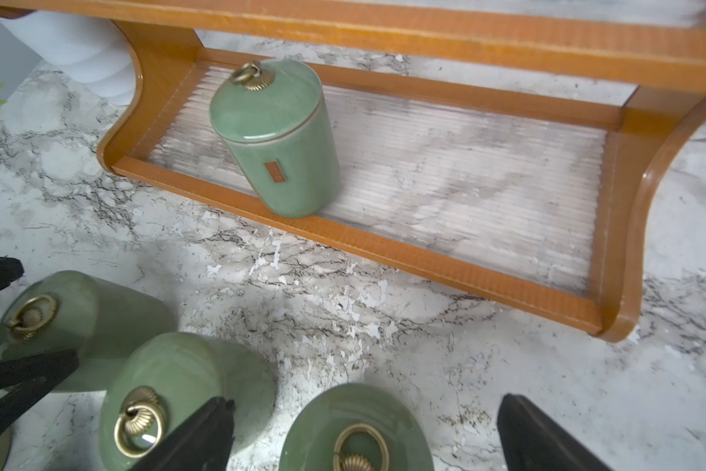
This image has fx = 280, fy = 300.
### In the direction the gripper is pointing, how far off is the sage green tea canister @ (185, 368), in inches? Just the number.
2.0

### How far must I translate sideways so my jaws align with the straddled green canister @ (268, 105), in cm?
6.4 to the left

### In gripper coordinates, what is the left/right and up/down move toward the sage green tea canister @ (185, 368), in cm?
10.1 to the left and 3.6 down

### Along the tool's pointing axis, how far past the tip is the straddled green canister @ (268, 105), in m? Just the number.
0.138

